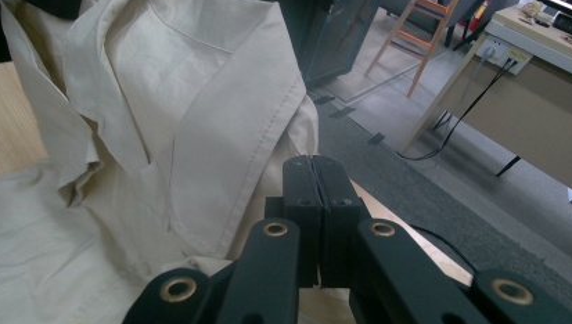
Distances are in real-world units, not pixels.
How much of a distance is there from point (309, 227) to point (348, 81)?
2059mm

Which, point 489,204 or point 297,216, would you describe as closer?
point 297,216

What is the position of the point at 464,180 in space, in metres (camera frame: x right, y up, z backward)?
(0.950, -0.100, -1.597)

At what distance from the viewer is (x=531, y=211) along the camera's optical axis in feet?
5.119

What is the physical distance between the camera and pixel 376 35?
2716 millimetres

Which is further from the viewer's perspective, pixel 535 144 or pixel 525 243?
pixel 525 243

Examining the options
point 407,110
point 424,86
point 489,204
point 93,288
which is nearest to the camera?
point 93,288

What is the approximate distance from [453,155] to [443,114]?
0.847ft

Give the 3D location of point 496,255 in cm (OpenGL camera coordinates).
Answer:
(90.8, -40.4, -129.4)

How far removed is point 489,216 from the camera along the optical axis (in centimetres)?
145.3

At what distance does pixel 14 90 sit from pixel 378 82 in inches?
80.77

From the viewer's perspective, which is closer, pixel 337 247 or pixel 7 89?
pixel 337 247

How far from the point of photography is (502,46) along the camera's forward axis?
3.667ft

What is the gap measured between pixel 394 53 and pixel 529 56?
1.563 meters

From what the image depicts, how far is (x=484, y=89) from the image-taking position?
4.006 ft

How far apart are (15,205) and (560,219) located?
2147 mm

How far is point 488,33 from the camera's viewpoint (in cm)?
113.3

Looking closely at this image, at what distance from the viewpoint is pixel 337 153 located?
148.8 centimetres

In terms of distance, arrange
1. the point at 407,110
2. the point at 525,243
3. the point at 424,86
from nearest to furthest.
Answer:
the point at 525,243, the point at 407,110, the point at 424,86

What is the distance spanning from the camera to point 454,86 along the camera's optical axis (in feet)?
4.234

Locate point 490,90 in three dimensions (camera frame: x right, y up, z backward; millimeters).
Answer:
(826, 288, -1208)

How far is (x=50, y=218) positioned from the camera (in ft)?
0.922

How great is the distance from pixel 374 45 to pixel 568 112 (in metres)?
1.700
